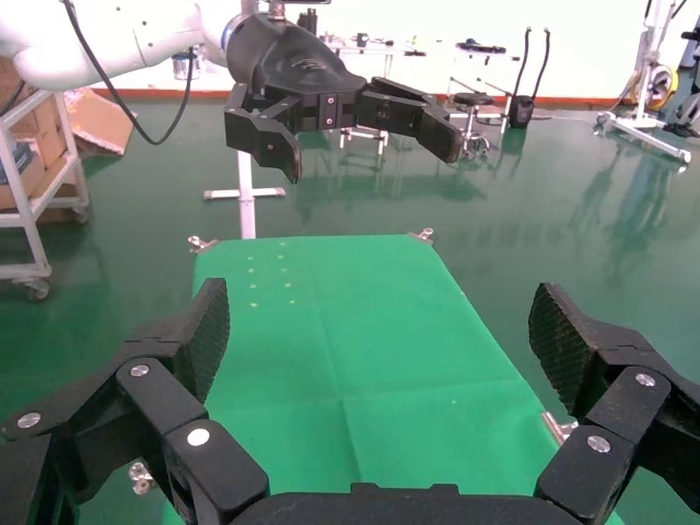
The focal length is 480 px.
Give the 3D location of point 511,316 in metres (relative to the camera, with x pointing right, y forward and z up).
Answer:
(0.767, 2.257, -0.258)

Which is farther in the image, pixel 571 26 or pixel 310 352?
pixel 571 26

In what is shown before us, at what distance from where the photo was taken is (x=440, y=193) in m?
3.42

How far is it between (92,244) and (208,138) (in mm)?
1746

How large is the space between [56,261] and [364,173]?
220.3 centimetres

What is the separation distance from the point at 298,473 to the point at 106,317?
1616 mm

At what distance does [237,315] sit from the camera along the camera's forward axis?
1028mm

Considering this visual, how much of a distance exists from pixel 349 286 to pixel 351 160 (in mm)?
3001

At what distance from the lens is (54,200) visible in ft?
8.56

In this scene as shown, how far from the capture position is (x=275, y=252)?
4.112 feet

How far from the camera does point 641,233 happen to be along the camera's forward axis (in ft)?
9.65

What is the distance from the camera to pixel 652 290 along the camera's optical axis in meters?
2.45

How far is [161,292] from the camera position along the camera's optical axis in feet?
7.11

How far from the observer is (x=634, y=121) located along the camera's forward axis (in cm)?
445.7

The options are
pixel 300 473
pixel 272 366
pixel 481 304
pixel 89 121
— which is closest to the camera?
pixel 300 473

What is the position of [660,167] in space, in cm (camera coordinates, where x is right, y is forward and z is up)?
(252.6, 384.6, 77.1)

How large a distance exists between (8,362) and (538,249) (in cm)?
262.0

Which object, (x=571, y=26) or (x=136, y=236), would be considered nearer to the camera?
(x=136, y=236)

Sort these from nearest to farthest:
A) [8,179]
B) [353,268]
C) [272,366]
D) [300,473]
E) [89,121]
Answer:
[300,473]
[272,366]
[353,268]
[8,179]
[89,121]

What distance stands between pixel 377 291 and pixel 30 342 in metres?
1.54

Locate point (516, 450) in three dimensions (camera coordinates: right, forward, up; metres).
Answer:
(0.262, 0.740, -0.295)

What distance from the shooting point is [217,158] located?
3.60 metres

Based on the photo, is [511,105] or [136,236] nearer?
[136,236]
